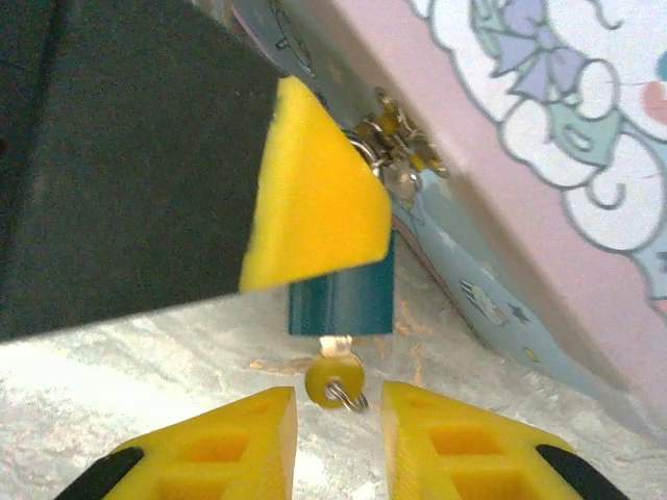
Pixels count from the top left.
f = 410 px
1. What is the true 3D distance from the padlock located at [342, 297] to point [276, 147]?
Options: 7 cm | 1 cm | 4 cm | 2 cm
4 cm
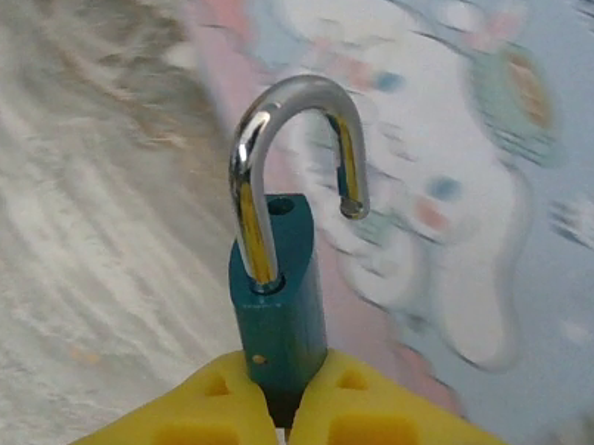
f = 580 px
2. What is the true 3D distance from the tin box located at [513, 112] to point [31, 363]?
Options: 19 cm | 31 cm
19 cm
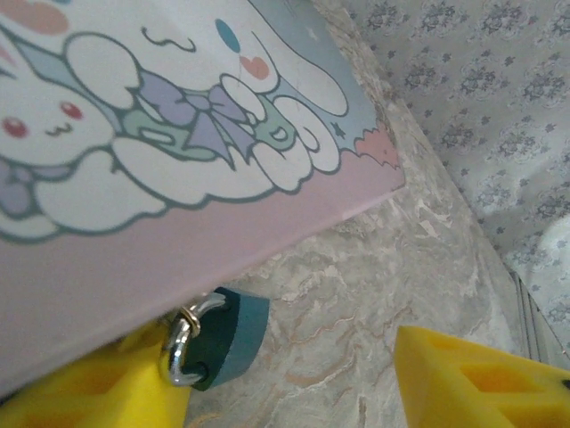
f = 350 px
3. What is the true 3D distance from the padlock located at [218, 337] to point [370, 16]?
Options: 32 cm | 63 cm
63 cm
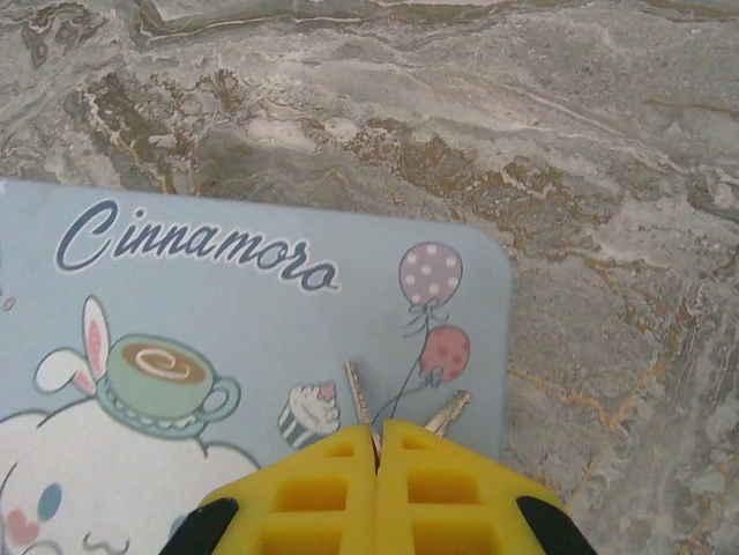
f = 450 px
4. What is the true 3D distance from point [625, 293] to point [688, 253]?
3 cm
